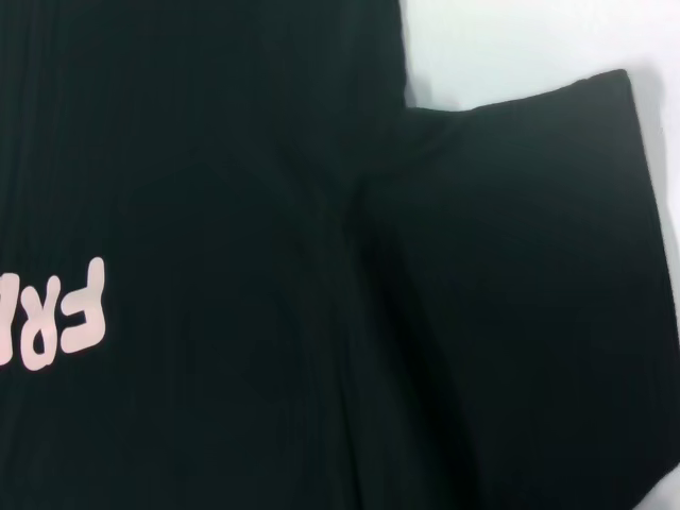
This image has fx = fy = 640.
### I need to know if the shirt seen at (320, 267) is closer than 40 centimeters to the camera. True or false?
true

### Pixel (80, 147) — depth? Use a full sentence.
Relative to the camera, pixel (80, 147) sits at a depth of 37 centimeters.

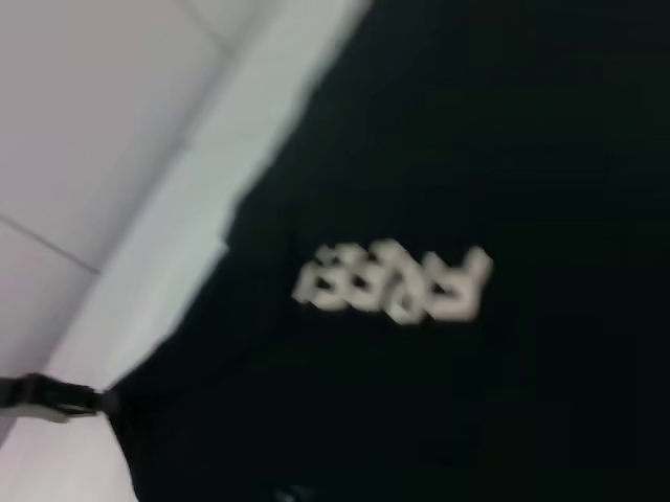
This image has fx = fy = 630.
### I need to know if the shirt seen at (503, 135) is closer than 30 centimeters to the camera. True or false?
false

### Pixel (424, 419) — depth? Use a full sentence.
Relative to the camera, pixel (424, 419) sits at a depth of 34 centimeters.

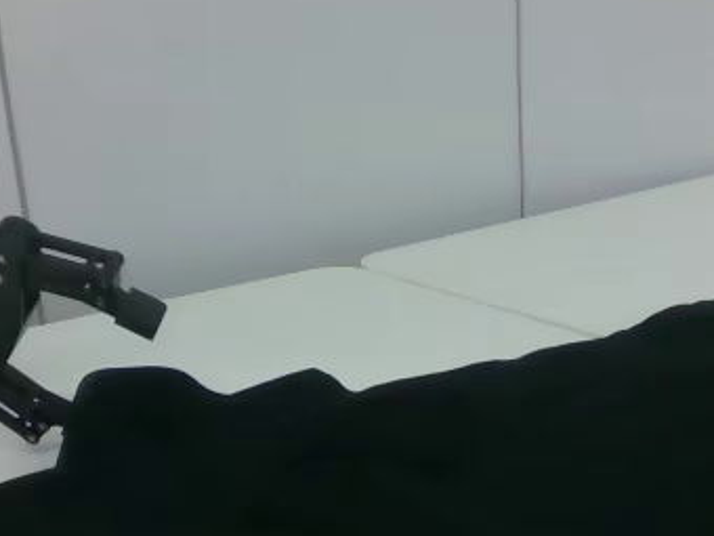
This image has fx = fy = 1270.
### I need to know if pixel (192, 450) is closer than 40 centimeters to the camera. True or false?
false

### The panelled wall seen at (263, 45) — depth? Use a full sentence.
Relative to the camera, the panelled wall seen at (263, 45) sits at a depth of 89 centimeters.

